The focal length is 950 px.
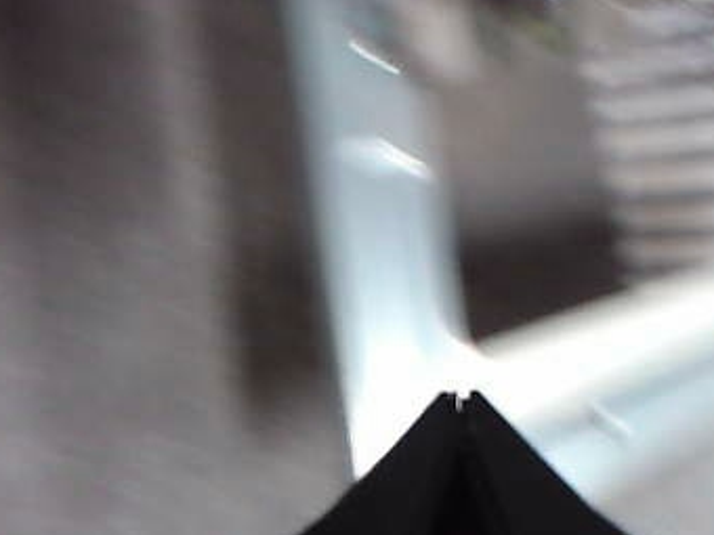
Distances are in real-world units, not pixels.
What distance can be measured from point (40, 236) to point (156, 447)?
0.170ft

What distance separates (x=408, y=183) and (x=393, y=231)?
12 mm

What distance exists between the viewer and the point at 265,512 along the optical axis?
23.2 cm

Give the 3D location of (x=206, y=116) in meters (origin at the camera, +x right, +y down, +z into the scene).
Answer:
(-0.034, -0.034, 0.220)

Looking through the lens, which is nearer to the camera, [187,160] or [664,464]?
[187,160]

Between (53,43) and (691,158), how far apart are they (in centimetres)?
26.4

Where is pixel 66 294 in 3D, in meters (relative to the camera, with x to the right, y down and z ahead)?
(-0.057, 0.005, 0.198)

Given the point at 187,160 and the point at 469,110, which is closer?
the point at 187,160

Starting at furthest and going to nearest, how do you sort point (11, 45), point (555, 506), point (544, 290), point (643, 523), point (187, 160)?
1. point (643, 523)
2. point (544, 290)
3. point (187, 160)
4. point (11, 45)
5. point (555, 506)

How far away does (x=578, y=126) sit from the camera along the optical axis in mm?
317

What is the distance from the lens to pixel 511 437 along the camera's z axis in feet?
0.37

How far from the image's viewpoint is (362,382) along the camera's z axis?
195mm

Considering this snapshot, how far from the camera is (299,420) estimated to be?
239mm

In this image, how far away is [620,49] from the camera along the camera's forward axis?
33.6 cm

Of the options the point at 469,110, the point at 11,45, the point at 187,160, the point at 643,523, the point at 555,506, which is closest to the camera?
the point at 555,506

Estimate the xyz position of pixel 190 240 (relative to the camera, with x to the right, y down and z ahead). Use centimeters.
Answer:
(-3.7, -0.6, 21.7)

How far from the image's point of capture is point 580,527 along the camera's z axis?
91 mm

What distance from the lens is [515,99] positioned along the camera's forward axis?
293 mm

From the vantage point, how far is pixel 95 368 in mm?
202

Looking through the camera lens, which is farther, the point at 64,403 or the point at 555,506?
the point at 64,403

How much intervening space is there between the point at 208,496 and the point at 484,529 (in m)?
0.13

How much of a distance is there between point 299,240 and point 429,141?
53 mm

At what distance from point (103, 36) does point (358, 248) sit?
0.225 feet
